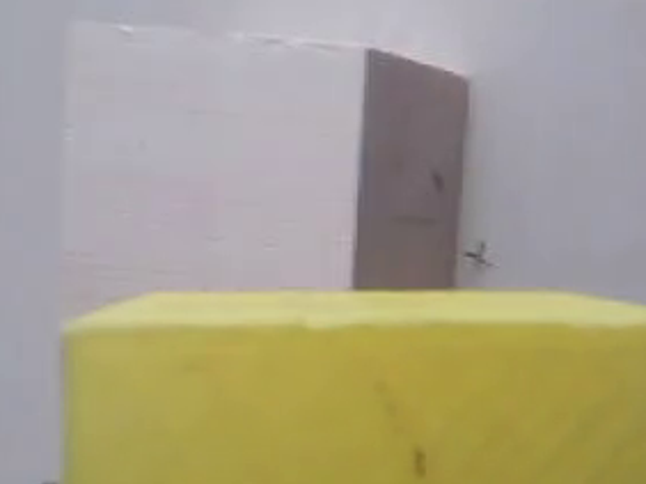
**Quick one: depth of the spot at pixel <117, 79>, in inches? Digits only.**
10.9

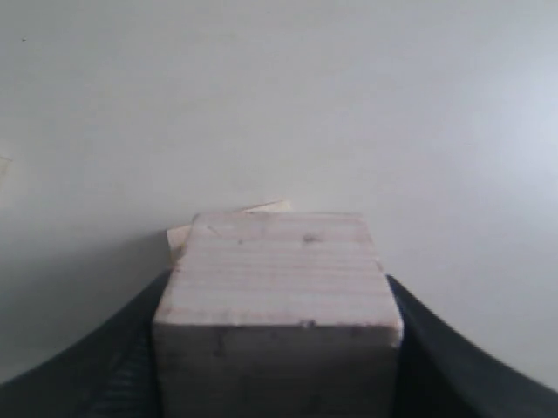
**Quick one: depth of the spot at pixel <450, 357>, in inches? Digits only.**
2.9

